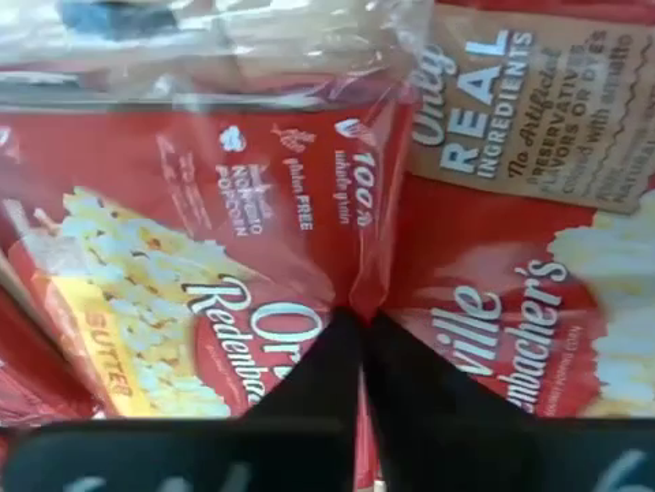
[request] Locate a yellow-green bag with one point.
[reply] The camera can't see the yellow-green bag from here.
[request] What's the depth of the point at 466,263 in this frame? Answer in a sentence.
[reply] The point at 466,263 is at a depth of 9.9 centimeters.
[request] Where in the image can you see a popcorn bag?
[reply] 299,260
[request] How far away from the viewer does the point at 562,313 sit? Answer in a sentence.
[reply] The depth at the point at 562,313 is 10.4 centimeters.
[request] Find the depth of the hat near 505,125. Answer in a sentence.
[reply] I don't see any hat in this image.
